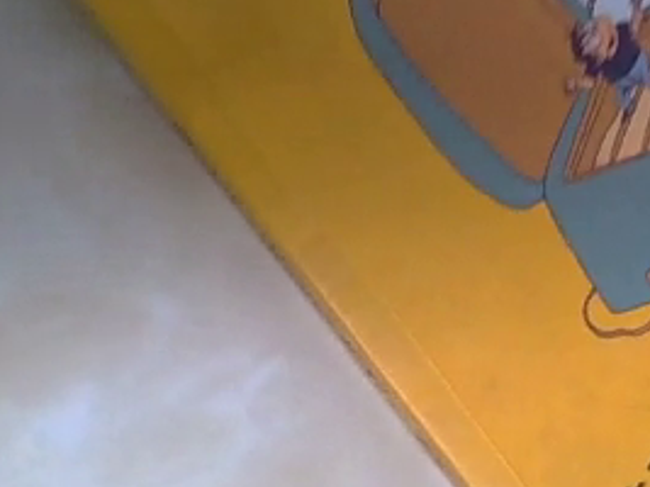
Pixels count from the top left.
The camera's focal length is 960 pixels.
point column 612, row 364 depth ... 17.4 cm
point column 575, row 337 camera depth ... 17.1 cm
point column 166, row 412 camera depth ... 16.0 cm
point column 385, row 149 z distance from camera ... 15.2 cm
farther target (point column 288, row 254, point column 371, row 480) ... point column 371, row 480
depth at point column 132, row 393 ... 15.7 cm
